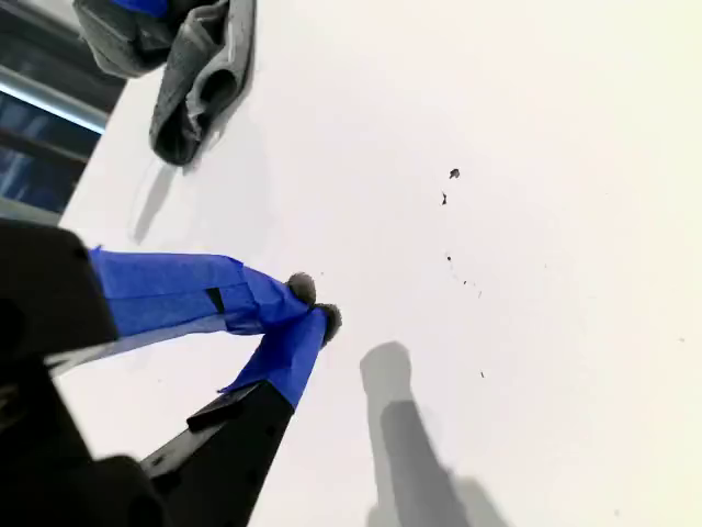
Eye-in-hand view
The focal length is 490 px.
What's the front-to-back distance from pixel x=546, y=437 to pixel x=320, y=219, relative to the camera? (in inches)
3.5 inches
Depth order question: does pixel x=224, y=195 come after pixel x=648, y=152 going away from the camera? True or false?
true
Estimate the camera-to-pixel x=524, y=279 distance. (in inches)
4.8 inches
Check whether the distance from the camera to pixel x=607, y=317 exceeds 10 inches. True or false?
false
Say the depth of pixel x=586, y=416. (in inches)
4.1 inches
